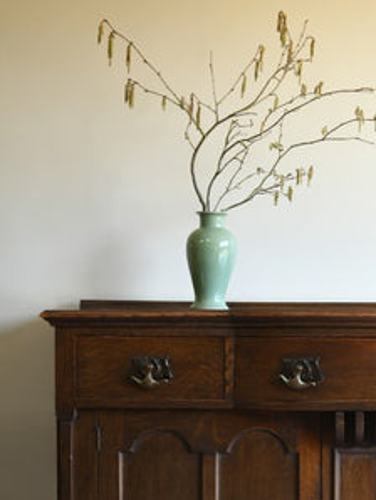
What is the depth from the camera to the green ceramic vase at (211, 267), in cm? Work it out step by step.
Edges: (210, 211), (210, 311)
Actual size parallel to the image plane ~ 25.2 cm
Size in pixels = 311 - 211 = 100 px
Focal length ~ 1230 px
Distance = focal length * actual size / size in pixels = 1230 * 25.2 / 100 = 310.0 cm
